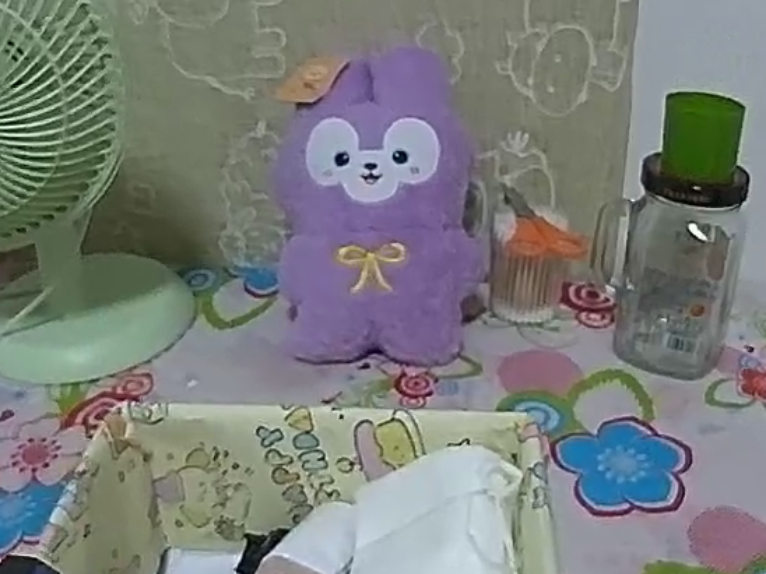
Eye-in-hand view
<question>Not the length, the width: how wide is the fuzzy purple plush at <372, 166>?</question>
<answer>It measures about 121 millimetres.</answer>
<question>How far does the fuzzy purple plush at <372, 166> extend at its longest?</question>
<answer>220 millimetres.</answer>
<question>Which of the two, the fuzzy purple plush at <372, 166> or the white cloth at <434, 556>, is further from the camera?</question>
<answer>Probably the fuzzy purple plush.</answer>
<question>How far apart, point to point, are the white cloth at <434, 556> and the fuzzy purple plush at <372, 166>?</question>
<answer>Somewhere around 318 millimetres.</answer>
